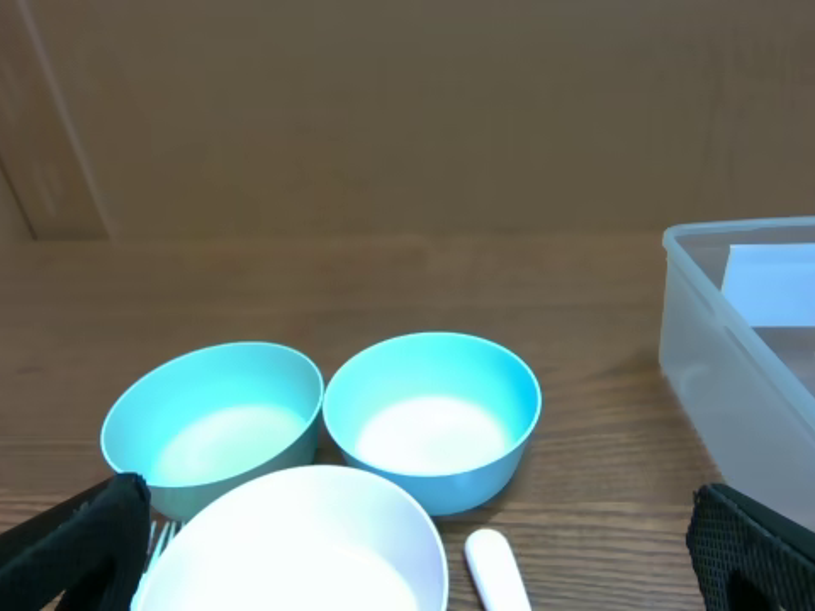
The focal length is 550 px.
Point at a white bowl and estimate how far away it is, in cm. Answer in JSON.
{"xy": [314, 540], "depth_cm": 26.2}
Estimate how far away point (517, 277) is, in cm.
51.4
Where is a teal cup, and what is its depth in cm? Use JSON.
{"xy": [432, 397], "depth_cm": 36.6}
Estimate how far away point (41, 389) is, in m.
0.403
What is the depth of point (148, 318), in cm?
48.5
